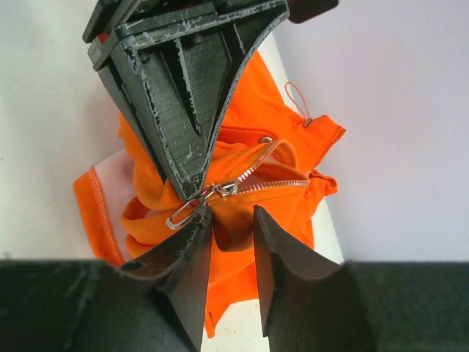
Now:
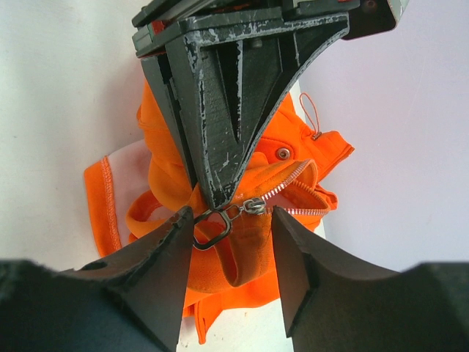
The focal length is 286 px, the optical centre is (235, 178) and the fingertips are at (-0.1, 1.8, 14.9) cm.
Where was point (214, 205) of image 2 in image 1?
[185, 196]
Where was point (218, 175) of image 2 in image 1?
[184, 167]
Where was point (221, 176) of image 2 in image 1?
[187, 168]
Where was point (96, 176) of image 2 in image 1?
[85, 187]
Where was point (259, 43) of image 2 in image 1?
[200, 39]
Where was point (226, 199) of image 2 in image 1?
[196, 189]
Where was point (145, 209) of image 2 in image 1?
[138, 210]
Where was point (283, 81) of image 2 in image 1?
[234, 70]
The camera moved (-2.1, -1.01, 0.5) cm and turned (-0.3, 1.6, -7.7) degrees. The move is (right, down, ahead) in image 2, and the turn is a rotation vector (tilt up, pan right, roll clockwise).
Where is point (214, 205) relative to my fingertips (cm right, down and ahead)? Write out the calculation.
In image 1: (185, 196)
Lens distortion: small
With the camera's turn undone = (185, 196) rotated by (0.3, -1.6, 7.7) degrees = (175, 187)
Shift in x = 175 − 214 = -39 px
Pixels from centre = 175 − 235 = -60 px
Depth = (focal length × move right − pixels from centre × move ahead) / shift = (286 × (-2.1) − (-60) × 0.5) / (-39) = (-600.6 − (-30)) / (-39) = -570.6 / (-39) = 14.6 cm
Right of the camera = (x − centre x) × depth / focal length = (214 − 235) × 14.6 / 286 = -1.1 cm
Down from the camera = (y − centre y) × depth / focal length = (205 − 178) × 14.6 / 286 = 1.4 cm
From the fingertips = (right, down, depth) − fingertips = (-1.1, 1.4, 14.6) − (-0.1, 1.8, 14.9) = (-1.0, -0.4, -0.3) cm
Between the fingers? yes
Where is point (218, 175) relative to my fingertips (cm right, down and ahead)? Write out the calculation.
In image 1: (184, 167)
Lens distortion: small
With the camera's turn undone = (184, 167) rotated by (0.3, -1.6, 7.7) degrees = (178, 158)
Shift in x = 178 − 218 = -40 px
Pixels from centre = 178 − 235 = -57 px
Depth = (focal length × move right − pixels from centre × move ahead) / shift = (286 × (-2.1) − (-57) × 0.5) / (-40) = (-600.6 − (-28.5)) / (-40) = -572.1 / (-40) = 14.3 cm
Right of the camera = (x − centre x) × depth / focal length = (218 − 235) × 14.3 / 286 = -0.9 cm
Down from the camera = (y − centre y) × depth / focal length = (175 − 178) × 14.3 / 286 = -0.2 cm
From the fingertips = (right, down, depth) − fingertips = (-0.9, -0.2, 14.3) − (-0.1, 1.8, 14.9) = (-0.8, -2.0, -0.6) cm
Between the fingers? maybe
